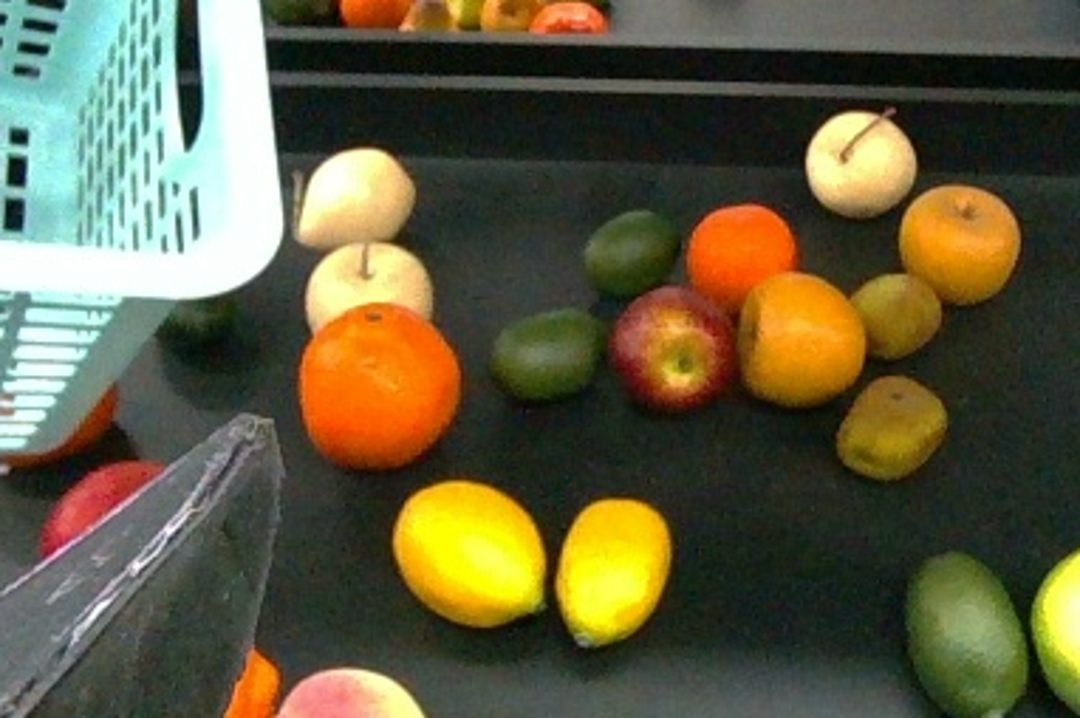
Question: To tow the orange at (383, 385) over to the lemon, which way should the robot drag it, right or left? Format: JSON
Answer: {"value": "right"}

Question: To slide the lemon away from the orange at (383, 385), which way do I push it, left or right, from the camera's view? Format: JSON
Answer: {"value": "right"}

